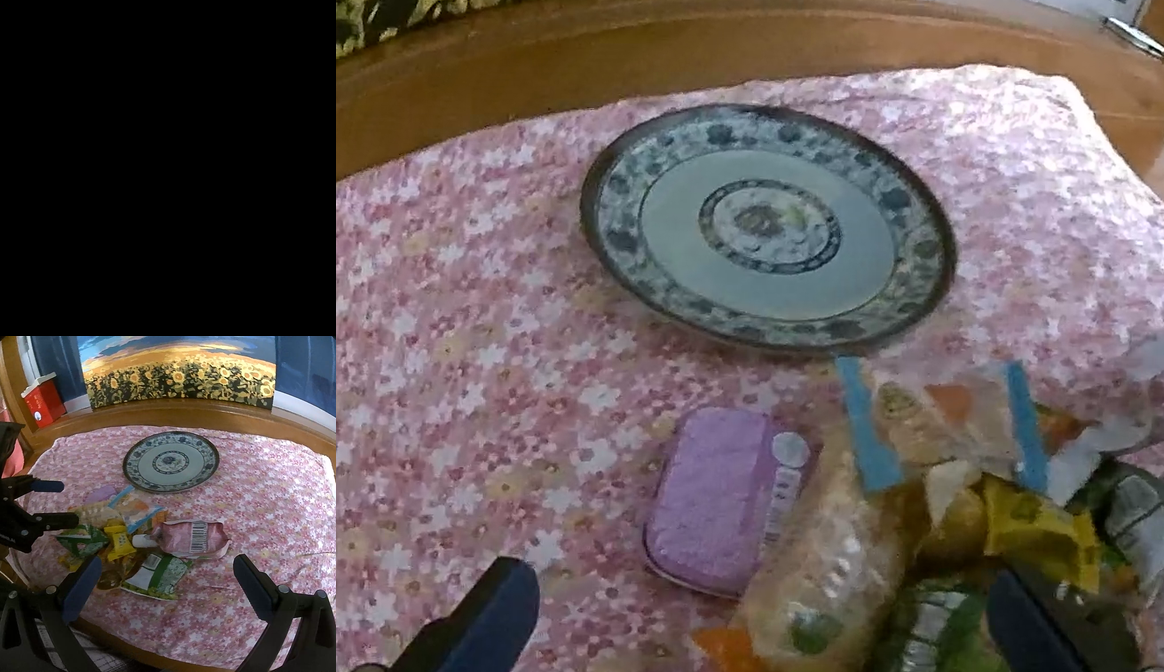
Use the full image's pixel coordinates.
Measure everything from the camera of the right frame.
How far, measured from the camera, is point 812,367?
0.203 metres

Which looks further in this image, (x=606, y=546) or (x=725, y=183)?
(x=725, y=183)

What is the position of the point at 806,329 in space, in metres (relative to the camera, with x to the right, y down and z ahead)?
(0.023, -0.002, 0.216)

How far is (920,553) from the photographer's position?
14.7 centimetres

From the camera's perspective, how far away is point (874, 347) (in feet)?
0.700

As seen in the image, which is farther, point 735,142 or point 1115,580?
point 735,142

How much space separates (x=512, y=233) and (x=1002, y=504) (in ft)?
0.749

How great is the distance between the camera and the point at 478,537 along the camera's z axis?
150 mm

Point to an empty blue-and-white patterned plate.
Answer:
(770,241)

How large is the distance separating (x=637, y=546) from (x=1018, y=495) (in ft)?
0.397

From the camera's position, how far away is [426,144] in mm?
236

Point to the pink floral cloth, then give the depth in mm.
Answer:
(339, 380), 178 mm

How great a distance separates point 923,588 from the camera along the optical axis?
0.427 ft

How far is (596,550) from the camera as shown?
0.501ft

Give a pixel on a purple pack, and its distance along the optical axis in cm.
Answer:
(707, 499), 15.5 cm

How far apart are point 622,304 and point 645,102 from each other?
0.139m

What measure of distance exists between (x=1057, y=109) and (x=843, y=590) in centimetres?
46.4

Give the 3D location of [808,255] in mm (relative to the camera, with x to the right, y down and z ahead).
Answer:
(27, -38, 249)

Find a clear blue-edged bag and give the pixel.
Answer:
(938, 424)

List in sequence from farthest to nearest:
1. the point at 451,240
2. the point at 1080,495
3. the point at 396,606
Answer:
the point at 451,240 > the point at 1080,495 > the point at 396,606

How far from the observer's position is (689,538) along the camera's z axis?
14.7 centimetres
